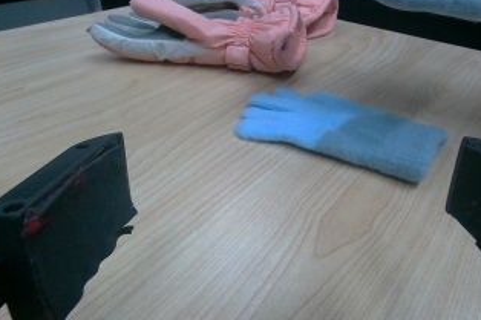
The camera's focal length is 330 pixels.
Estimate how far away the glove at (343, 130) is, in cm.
22.4
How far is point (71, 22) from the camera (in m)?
0.46
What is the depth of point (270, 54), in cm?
28.8
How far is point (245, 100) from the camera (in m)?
0.28
